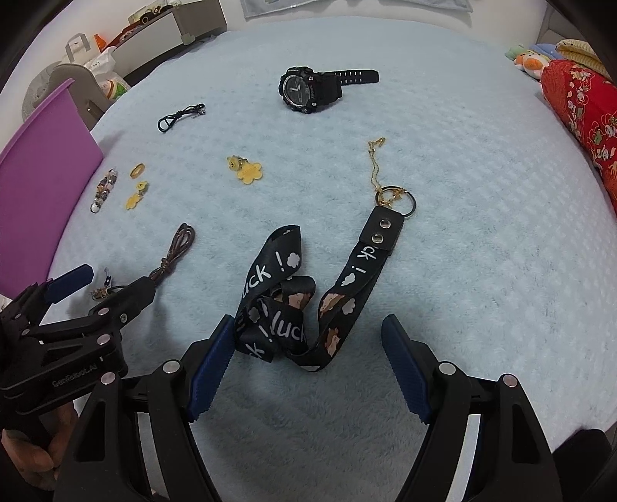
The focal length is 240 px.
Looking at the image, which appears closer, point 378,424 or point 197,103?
point 378,424

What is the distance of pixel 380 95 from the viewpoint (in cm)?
21.4

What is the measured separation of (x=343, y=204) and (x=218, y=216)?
0.089 meters

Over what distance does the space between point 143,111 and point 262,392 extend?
54.5 cm

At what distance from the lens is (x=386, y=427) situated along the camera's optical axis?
0.095 meters

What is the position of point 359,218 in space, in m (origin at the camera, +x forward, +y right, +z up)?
(0.147, 0.031, 0.028)

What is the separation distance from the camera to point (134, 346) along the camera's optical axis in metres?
0.126

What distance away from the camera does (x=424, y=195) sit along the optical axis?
5.88 inches

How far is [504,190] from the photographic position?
14.4 centimetres

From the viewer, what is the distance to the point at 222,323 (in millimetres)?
105

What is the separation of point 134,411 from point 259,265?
8.5cm

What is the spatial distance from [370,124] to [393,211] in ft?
0.352

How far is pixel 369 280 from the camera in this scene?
117 mm

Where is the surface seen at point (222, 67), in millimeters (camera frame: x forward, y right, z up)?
(345, -183, 409)

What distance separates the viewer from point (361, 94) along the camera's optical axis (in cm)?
21.8

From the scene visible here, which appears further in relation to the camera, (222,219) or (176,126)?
(176,126)

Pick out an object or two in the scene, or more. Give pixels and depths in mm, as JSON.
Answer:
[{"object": "floppy lanyard", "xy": [309, 294], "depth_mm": 114}]
